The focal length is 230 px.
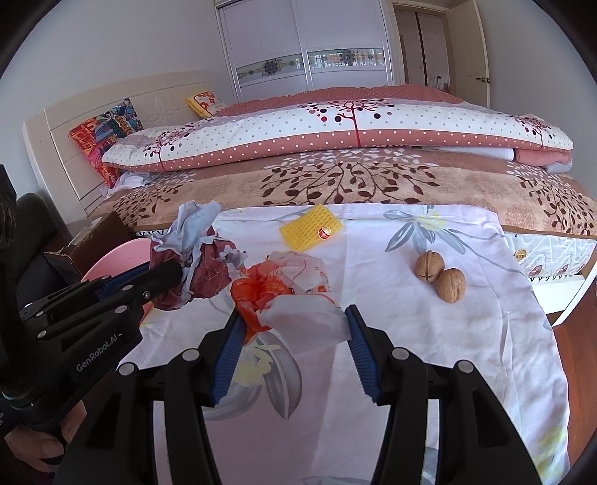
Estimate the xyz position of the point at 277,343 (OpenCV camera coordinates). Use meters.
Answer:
(-0.019, 0.087, 0.212)

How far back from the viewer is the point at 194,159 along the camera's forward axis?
0.61 metres

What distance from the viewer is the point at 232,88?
2.02 metres

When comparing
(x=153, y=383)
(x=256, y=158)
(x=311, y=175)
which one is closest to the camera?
(x=153, y=383)

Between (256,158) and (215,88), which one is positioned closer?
(256,158)

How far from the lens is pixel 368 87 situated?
184.4 centimetres

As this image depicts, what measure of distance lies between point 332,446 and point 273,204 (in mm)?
371

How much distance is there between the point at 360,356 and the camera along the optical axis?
0.09 metres

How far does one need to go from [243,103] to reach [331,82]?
117.0cm

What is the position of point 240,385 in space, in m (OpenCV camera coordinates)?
(-0.051, 0.120, 0.181)

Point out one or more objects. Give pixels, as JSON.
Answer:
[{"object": "yellow foam net", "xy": [310, 226]}]

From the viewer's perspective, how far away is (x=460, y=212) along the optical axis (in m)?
0.29

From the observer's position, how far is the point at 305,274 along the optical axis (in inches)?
4.31

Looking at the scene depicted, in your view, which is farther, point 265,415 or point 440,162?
point 440,162

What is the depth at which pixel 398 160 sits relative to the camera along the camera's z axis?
45.0 cm

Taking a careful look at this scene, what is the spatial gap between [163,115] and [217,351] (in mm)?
1631

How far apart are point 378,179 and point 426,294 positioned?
26.2 centimetres

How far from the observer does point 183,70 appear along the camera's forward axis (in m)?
1.21
